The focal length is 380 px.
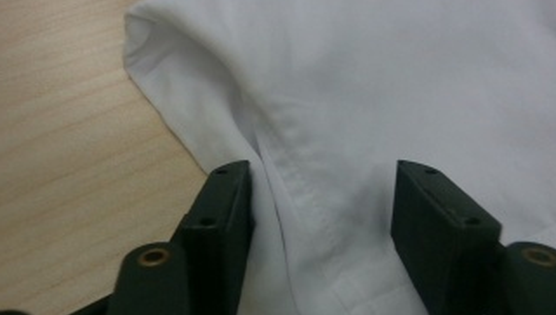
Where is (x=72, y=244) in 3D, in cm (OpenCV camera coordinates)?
(-5.9, 2.5, 10.9)

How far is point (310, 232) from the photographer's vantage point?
0.092 meters

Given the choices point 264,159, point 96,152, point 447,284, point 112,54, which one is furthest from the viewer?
point 112,54

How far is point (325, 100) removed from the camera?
0.120m

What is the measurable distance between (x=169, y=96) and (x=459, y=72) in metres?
0.104

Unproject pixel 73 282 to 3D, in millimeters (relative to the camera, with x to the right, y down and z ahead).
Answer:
(-55, 34, 103)

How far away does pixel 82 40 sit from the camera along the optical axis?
0.154 metres

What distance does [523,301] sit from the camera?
0.176 feet

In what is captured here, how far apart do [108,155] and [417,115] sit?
10.2 cm

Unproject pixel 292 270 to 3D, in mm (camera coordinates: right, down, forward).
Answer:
(4, 26, 87)

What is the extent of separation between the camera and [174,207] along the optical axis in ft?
0.377

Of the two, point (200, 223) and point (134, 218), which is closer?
point (200, 223)

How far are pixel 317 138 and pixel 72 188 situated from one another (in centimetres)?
7.7

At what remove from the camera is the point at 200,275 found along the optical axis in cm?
7.1

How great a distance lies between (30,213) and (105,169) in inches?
0.94

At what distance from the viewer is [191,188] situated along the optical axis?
4.62 inches

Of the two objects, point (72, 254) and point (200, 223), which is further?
point (72, 254)

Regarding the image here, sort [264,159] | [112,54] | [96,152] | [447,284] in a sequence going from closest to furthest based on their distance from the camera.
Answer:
[447,284] < [264,159] < [96,152] < [112,54]

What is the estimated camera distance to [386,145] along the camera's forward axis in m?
0.112

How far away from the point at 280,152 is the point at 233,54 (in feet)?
0.117

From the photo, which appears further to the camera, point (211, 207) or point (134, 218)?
point (134, 218)

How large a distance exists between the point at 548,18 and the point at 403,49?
7.6 centimetres

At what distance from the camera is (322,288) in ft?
0.281
